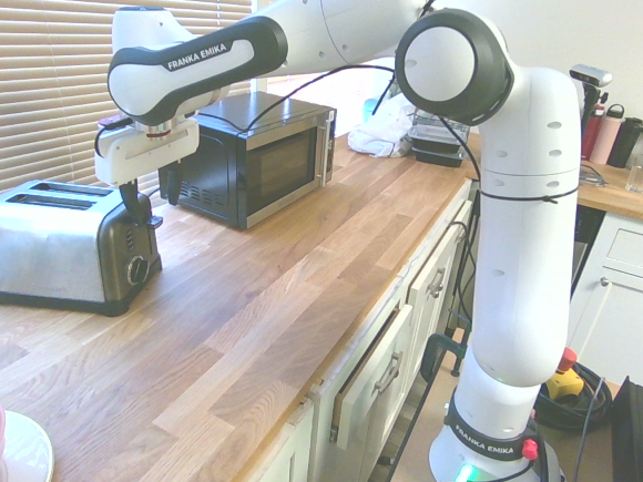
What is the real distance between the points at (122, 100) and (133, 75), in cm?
3.8
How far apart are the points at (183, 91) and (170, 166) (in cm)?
30.5
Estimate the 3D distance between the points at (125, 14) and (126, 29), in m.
0.019
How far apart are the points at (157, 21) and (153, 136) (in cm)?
17.9
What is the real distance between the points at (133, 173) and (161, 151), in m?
0.064
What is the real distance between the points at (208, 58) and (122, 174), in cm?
28.5
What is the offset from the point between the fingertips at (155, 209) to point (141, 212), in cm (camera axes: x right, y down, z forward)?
-0.3, 0.5, -4.8
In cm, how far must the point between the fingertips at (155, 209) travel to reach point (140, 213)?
5.1
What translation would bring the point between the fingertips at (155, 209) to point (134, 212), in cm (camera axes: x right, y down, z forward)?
-1.2, 0.5, -5.5
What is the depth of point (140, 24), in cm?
61.3
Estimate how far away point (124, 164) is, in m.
0.683
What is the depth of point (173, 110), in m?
0.571
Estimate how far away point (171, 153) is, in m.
0.772
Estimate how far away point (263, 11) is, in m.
0.501
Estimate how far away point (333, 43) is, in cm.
50.6
